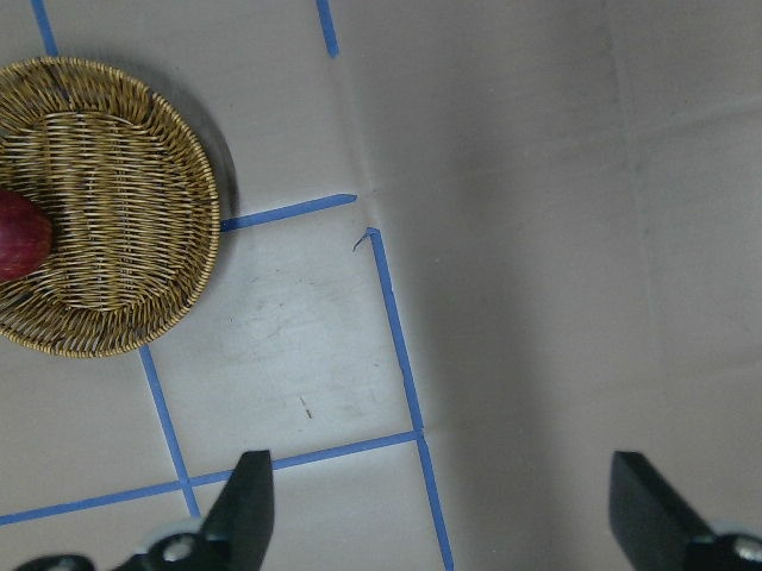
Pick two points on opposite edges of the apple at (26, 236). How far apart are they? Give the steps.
True size: about 6.2 cm
Edge pixels: (26, 199), (26, 275)
Apparent size = 275 - 199 = 76 px
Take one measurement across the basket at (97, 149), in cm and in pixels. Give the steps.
True size: about 23.7 cm
Edge pixels: (109, 67), (109, 355)
Apparent size = 355 - 67 = 288 px
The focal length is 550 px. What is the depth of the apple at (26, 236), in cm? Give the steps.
Depth = focal length * true size / apparent size = 550 * 6.2 / 76 = 44.9 cm
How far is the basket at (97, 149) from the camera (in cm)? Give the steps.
Depth = focal length * true size / apparent size = 550 * 23.7 / 288 = 45.3 cm
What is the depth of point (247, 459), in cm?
14.0
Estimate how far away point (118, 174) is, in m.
0.479
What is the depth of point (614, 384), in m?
0.522
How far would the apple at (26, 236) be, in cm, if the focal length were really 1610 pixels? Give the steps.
Depth = focal length * true size / apparent size = 1610 * 6.2 / 76 = 131.3 cm
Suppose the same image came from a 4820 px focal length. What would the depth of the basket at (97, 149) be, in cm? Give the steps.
Depth = focal length * true size / apparent size = 4820 * 23.7 / 288 = 396.6 cm
